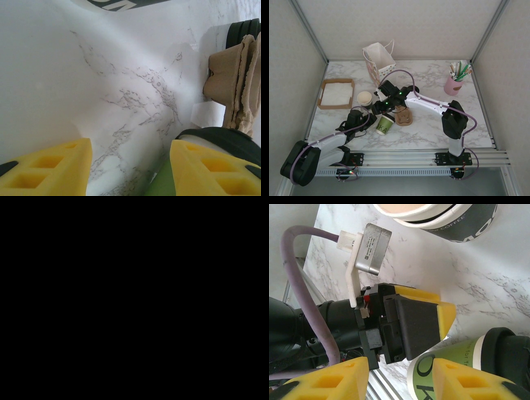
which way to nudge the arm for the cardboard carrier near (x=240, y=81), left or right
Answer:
right
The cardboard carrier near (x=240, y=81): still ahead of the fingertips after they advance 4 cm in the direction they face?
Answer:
yes
